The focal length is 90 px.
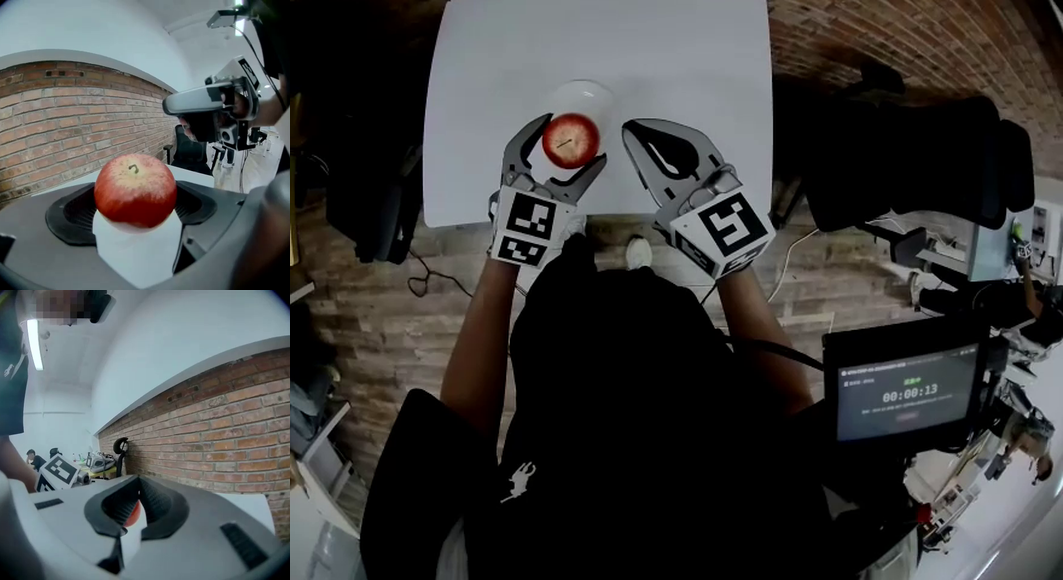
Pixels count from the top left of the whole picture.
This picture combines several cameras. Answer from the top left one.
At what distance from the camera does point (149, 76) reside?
602mm

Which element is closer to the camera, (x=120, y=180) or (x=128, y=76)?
(x=120, y=180)

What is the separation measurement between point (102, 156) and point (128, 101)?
45.0 cm

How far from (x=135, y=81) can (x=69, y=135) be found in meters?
0.661

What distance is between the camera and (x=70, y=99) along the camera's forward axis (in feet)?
1.037

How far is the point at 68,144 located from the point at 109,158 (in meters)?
0.272

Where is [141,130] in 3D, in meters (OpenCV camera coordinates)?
(-0.027, -0.132, 0.769)

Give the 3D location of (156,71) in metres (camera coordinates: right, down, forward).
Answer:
(0.114, -0.666, 0.630)

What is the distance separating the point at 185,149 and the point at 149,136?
2.199 ft

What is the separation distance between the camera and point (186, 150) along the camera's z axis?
120.3cm

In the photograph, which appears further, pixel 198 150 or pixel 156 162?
pixel 198 150

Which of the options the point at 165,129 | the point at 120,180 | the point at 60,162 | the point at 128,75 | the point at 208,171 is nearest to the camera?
the point at 120,180

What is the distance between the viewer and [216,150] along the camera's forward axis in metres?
0.792

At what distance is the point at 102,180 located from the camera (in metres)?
0.059

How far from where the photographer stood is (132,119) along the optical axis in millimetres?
665

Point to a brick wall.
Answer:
(40, 124)

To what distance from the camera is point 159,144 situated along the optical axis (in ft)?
3.418

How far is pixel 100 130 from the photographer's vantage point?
479 mm
